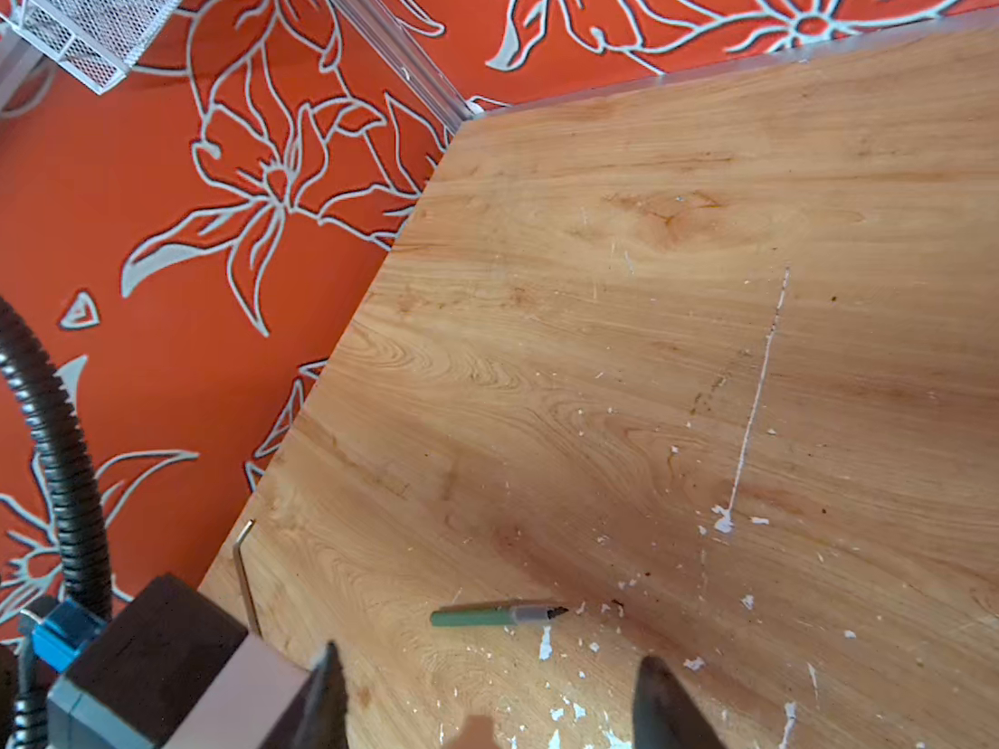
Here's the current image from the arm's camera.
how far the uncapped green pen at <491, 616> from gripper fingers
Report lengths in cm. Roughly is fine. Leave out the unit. 36
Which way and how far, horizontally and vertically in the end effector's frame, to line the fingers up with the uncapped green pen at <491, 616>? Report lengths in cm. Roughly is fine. right by 1, then down by 27
